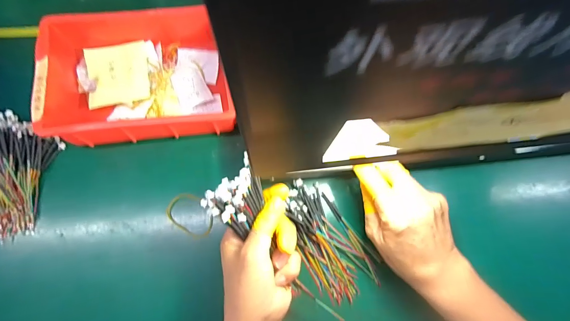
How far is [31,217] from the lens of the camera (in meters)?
0.339

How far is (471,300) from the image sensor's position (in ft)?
0.882

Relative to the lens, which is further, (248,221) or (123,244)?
(123,244)

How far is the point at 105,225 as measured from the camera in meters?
0.341

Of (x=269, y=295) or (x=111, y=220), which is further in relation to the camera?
(x=111, y=220)

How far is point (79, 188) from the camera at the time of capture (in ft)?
1.132

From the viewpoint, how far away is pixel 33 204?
34.1cm

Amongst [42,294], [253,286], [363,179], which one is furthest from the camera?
[42,294]

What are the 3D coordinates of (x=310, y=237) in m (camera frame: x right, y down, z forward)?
(0.027, 0.083, 0.332)

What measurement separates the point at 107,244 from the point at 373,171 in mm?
293

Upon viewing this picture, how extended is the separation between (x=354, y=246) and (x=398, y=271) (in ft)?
0.200

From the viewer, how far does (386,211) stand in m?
0.262

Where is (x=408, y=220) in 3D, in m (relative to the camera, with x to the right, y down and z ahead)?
(0.102, 0.050, 0.253)

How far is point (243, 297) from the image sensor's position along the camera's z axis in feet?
0.817

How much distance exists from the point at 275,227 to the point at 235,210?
0.038 meters

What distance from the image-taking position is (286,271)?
0.279 meters

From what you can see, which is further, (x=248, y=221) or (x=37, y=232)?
(x=37, y=232)

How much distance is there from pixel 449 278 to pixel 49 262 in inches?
16.01

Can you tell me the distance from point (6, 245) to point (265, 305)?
0.296 metres

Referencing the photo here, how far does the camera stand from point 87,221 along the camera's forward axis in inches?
13.42

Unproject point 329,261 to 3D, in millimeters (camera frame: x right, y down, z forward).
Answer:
(48, 107, 326)

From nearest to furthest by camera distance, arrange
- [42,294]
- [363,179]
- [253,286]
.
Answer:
1. [253,286]
2. [363,179]
3. [42,294]

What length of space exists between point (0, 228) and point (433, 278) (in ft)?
1.451
